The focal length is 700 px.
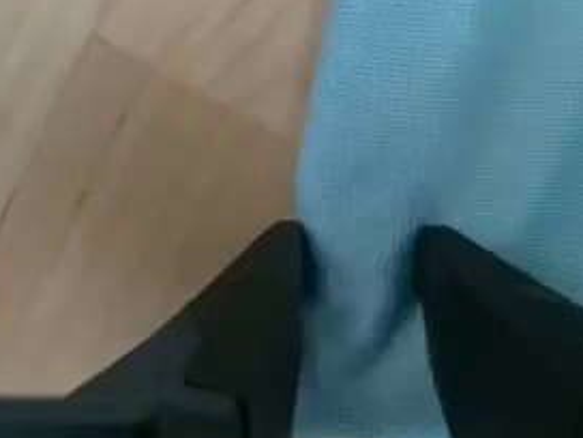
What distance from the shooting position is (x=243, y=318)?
0.250 feet

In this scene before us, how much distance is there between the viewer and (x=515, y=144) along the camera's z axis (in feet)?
0.33

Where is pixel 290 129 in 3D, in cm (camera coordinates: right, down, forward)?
(0.0, -1.3, 9.8)

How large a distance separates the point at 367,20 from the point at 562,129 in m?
0.03

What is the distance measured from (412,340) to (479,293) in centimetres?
2.5

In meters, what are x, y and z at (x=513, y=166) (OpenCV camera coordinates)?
(0.033, -0.008, 0.103)

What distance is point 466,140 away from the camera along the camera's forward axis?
10.1 cm

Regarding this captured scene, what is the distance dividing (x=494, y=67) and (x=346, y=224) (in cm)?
3.1

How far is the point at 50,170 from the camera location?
0.10m

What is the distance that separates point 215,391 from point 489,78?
62 mm

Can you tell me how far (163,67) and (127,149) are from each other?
12 mm

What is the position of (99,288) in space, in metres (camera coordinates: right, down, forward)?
(-0.027, 0.010, 0.100)

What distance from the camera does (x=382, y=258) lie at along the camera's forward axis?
10.2 centimetres

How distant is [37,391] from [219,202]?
0.04 metres

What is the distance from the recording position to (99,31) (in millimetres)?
91

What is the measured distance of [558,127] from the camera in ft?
0.33

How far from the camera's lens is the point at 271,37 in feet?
0.31

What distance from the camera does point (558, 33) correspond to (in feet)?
0.32
